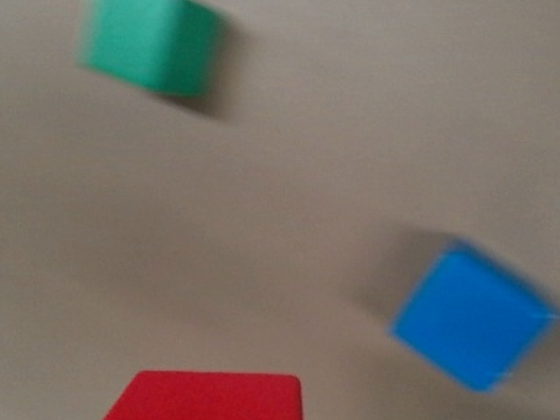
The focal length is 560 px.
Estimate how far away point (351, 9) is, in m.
0.273
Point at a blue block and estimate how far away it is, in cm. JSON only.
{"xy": [471, 318], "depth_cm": 23.6}
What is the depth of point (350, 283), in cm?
30.1
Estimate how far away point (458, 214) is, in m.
0.273
